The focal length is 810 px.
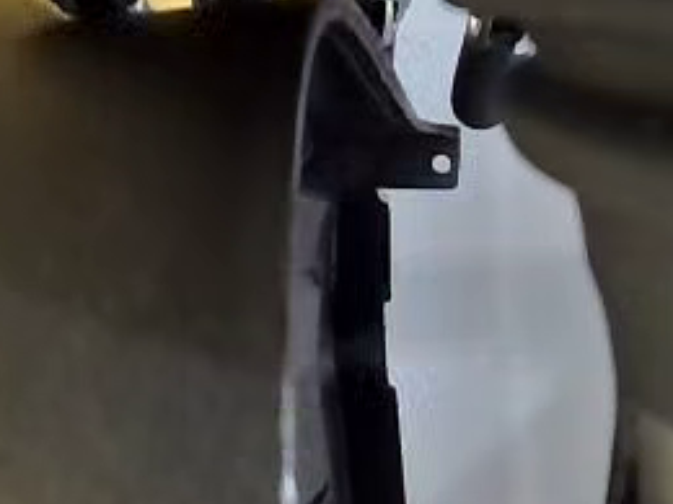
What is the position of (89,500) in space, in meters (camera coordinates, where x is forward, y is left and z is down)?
(0.070, 0.022, 0.022)

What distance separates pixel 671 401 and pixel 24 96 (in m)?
0.07

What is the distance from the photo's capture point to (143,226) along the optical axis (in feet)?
0.26

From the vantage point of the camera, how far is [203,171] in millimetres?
82

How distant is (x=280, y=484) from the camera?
69 millimetres

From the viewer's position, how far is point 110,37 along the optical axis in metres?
0.10

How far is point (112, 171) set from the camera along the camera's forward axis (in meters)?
0.08

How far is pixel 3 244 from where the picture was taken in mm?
81

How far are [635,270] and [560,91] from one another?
0.040ft

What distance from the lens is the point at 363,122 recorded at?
0.16 m

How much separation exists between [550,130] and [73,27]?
6.9 cm

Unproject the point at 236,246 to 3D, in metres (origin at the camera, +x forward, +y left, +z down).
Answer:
(0.077, 0.010, 0.000)

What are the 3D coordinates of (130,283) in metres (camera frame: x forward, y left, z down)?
(0.077, 0.020, 0.003)

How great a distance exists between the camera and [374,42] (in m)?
0.13

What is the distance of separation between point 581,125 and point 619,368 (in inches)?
0.70

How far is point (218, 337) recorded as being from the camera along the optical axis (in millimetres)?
74
